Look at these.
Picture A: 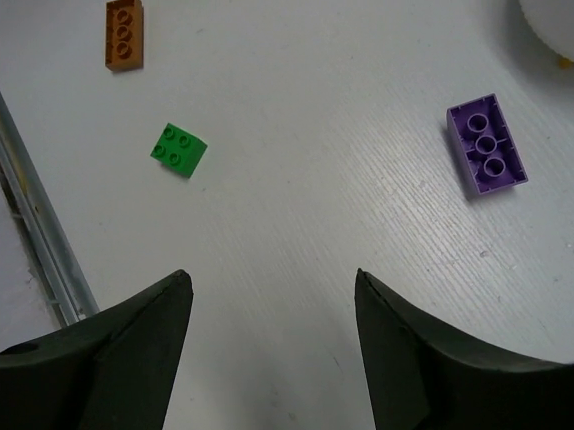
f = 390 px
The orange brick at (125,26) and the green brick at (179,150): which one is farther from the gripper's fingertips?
orange brick

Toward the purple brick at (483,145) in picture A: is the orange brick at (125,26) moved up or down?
down

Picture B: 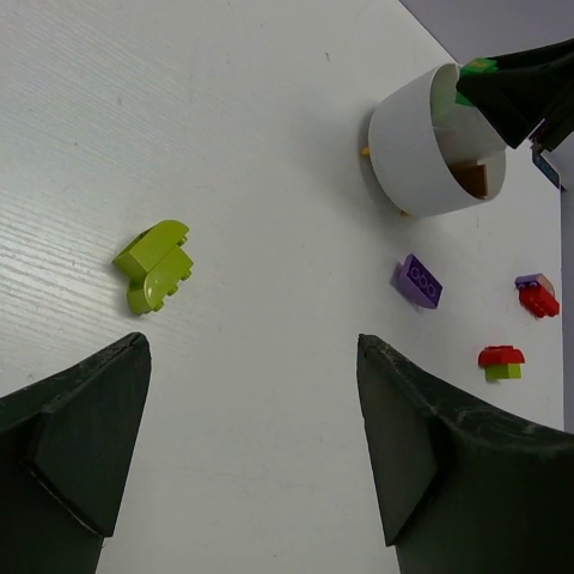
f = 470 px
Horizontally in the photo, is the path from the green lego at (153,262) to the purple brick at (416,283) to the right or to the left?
right

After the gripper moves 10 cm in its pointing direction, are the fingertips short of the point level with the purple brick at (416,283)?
yep

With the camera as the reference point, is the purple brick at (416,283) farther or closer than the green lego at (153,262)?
farther

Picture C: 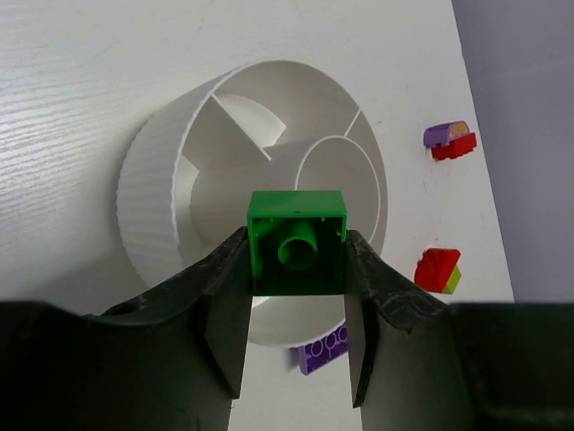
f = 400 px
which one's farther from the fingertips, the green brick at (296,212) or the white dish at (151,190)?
white dish

